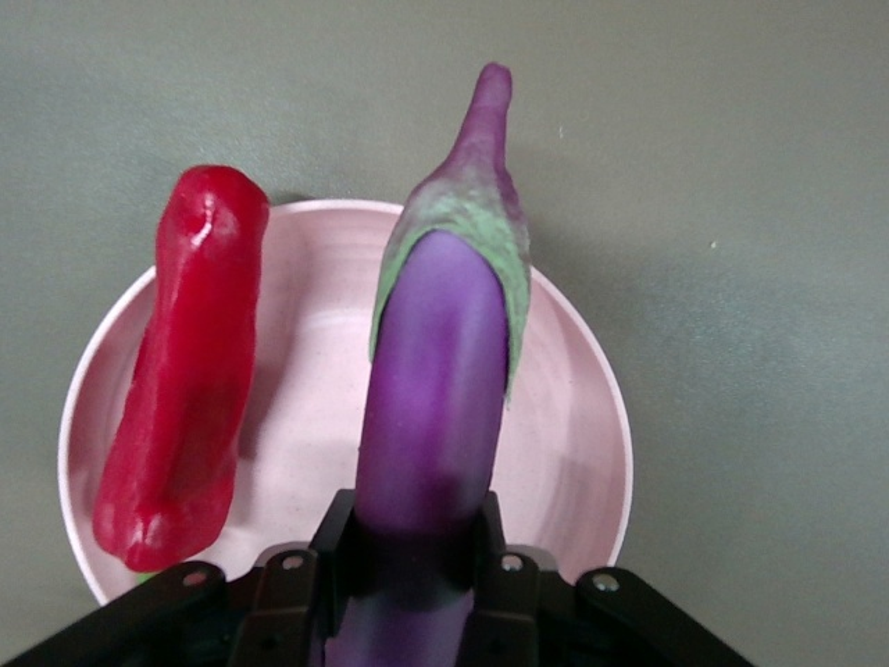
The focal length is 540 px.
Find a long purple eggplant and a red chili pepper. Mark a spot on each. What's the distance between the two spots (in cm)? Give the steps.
Long purple eggplant: pixel (452, 292), depth: about 10.9 cm
Red chili pepper: pixel (168, 478), depth: about 16.5 cm
Gap across the image: about 10.2 cm
Depth gap = 16.5 - 10.9 = 5.6 cm
Distance = sqrt(gap across the image^2 + depth gap^2) = sqrt(10.2^2 + 5.6^2) = 11.6 cm
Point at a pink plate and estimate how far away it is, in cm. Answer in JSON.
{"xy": [563, 473], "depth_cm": 20.2}
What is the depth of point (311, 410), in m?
0.201
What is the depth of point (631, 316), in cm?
20.6
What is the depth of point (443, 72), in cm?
18.8
